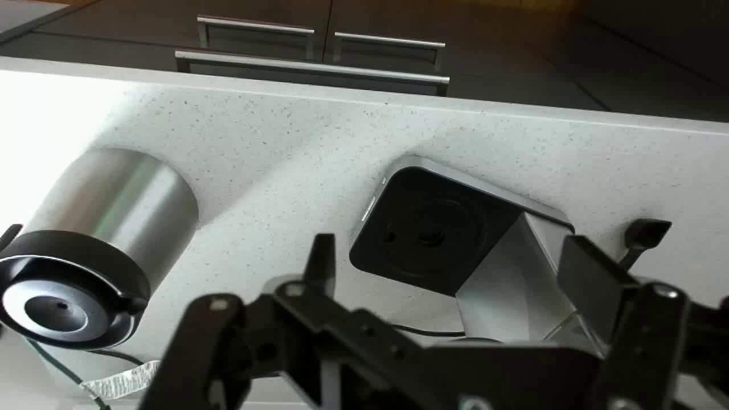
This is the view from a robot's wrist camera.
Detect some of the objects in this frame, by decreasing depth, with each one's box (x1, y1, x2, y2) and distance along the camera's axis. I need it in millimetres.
dark drawer cabinet: [175, 50, 448, 96]; 471 mm
silver electric kettle: [0, 149, 199, 350]; 367 mm

